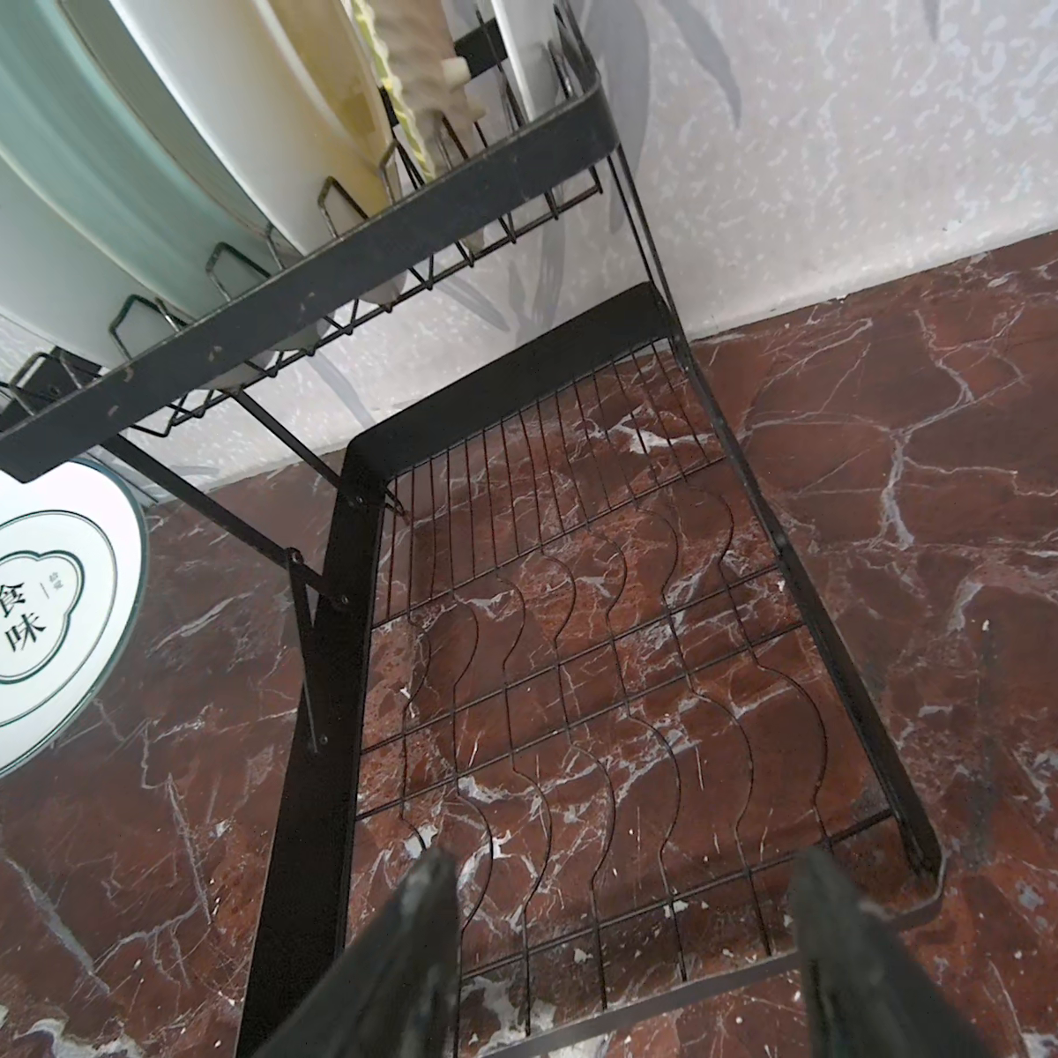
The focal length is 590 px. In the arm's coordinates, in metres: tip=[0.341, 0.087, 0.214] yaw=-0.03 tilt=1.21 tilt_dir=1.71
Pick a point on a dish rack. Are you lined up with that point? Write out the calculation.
Dish rack: pixel (564, 453)
Going straight down, the gripper lands at: (823, 999)
Offset right in the picture ≈ -0.137 m
Offset up in the picture ≈ 0.343 m
Picture right, in the arm's axes = (cos(yaw), sin(yaw)) = (cos(-0.03), sin(-0.03)) = (1.000, -0.030)
Picture up, in the arm's axes = (-sin(yaw), cos(yaw)) = (0.030, 1.000)
Move = offset right · picture right + offset up · picture up = -0.137 · (1.000, -0.030) + 0.343 · (0.030, 1.000) = (-0.127, 0.347) m
New position = tip + move = (0.341, 0.087) + (-0.127, 0.347) = (0.214, 0.434) m
Distance to move = √((-0.127)² + 0.347²) = 0.370 m
Lined up (within 0.02 m)? 0.370 ≥ 0.02, so no
